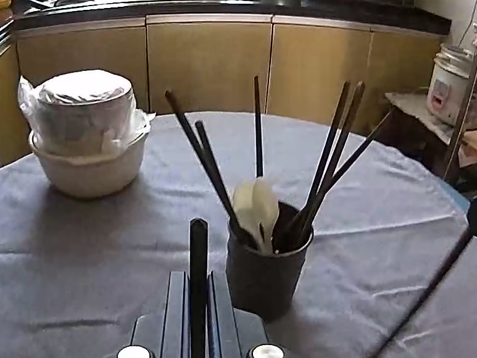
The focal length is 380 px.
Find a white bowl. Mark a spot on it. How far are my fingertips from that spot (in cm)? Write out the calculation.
Where the fingertips would meet: pixel (190, 284), depth ≈ 13.1 cm
White bowl: pixel (80, 177), depth ≈ 50.0 cm
Forward = object depth - fingertip depth = 50.0 - 13.1 = 36.9 cm
Right of the fingertips ≈ -15.0 cm
Down from the fingertips ≈ -4.5 cm
Distance = √(forward² + right² + down²) = √(36.9² + (-15.0)² + (-4.5)²) = 40.1 cm
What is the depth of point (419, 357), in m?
0.317
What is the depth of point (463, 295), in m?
0.375
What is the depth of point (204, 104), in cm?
129.2
